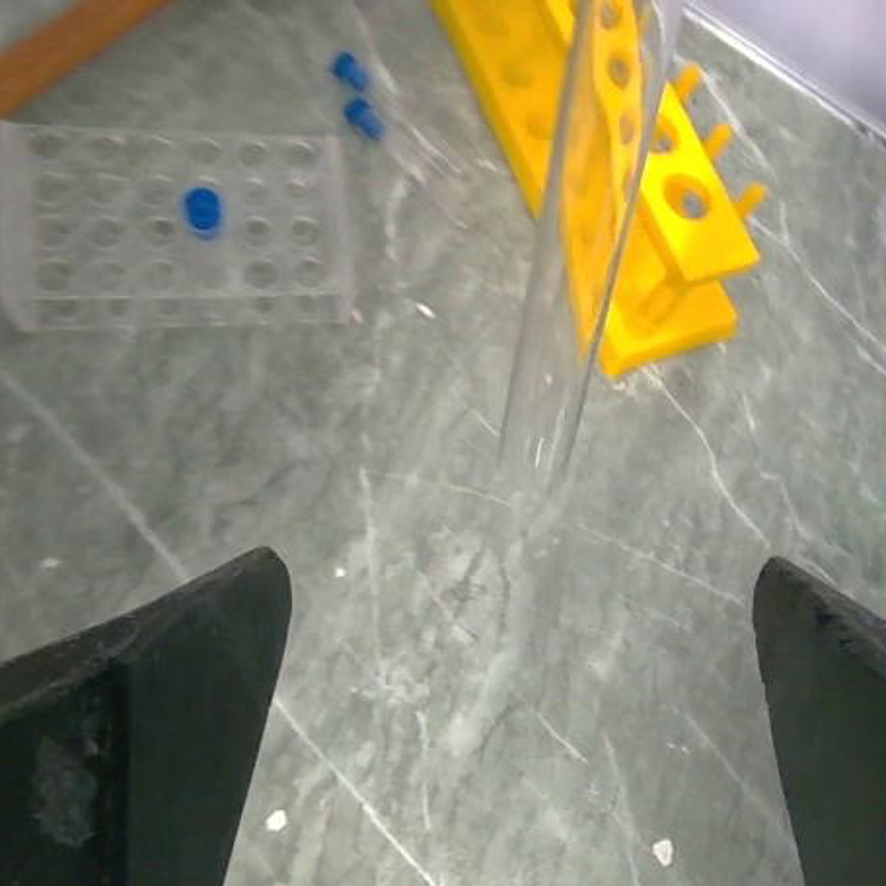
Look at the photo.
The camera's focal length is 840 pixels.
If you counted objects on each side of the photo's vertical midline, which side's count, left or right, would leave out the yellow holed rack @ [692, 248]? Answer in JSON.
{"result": "left"}
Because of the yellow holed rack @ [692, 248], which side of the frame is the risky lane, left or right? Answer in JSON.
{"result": "right"}
